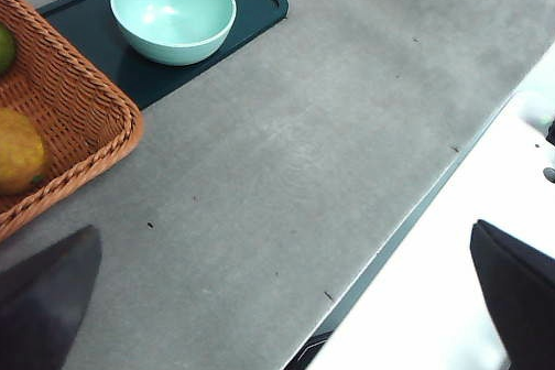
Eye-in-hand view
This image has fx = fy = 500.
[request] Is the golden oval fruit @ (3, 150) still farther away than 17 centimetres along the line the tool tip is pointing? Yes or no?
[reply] Yes.
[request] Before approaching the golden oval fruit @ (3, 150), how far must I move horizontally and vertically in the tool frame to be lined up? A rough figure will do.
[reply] It's 21 centimetres left and 8 centimetres down in the gripper's frame.
